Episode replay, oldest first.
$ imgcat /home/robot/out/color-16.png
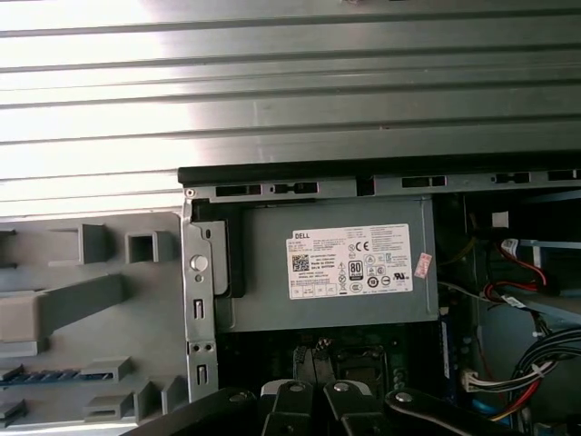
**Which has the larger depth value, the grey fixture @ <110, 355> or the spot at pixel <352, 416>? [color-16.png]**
The grey fixture @ <110, 355>.

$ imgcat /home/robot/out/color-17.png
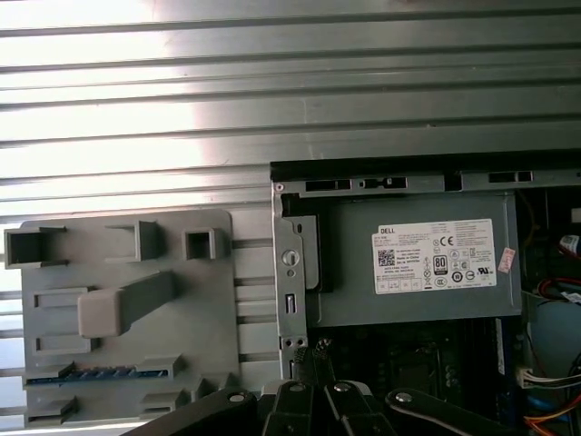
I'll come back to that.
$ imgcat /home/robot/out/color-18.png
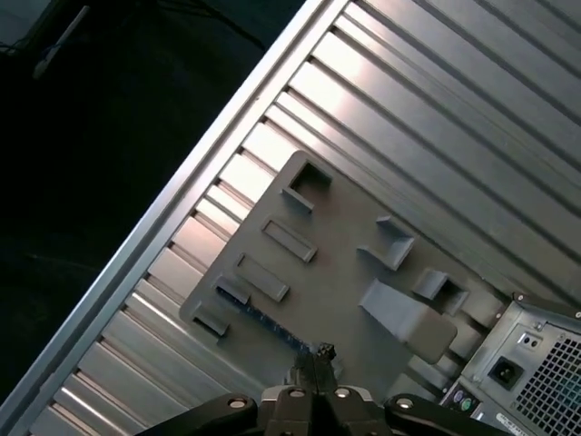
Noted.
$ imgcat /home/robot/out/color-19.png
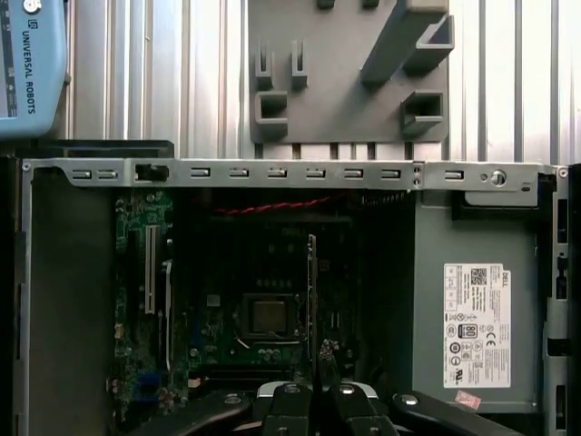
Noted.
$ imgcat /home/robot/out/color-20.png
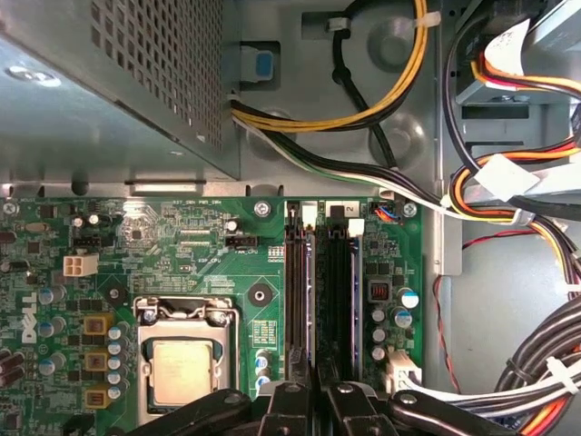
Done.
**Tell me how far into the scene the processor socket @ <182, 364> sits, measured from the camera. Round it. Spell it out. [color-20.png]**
Eighteen centimetres.

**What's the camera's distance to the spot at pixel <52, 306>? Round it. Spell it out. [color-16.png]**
Twenty-five centimetres.

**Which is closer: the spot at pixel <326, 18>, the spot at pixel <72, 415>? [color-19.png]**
The spot at pixel <72, 415>.

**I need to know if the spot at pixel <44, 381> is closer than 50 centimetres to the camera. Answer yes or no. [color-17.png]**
Yes.

